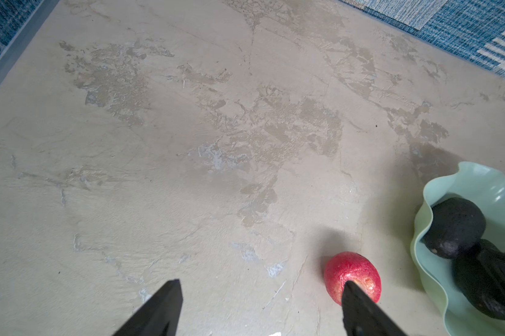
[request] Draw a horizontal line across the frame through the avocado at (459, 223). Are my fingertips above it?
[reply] No.
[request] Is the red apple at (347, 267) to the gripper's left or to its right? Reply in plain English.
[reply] Aligning the TCP with the red apple at (347, 267) requires a shift to the right.
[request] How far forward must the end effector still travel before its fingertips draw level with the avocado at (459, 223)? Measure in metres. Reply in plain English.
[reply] The gripper's remaining advance to be level with the avocado at (459, 223) is 0.144 m.
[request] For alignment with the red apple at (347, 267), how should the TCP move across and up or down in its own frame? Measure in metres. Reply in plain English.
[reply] Aligning the claw with the red apple at (347, 267) in the gripper's frame takes 0.096 m right and 0.092 m down.
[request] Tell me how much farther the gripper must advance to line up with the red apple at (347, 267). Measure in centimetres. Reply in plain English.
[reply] The fingertips would draw level with the red apple at (347, 267) after a forward move of 9.3 cm.
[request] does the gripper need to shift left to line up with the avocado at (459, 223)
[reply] No.
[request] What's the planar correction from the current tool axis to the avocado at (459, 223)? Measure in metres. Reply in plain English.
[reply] In the gripper frame, pointing the fingers straight at the avocado at (459, 223) calls for a shift of 0.257 m right and 0.080 m down.
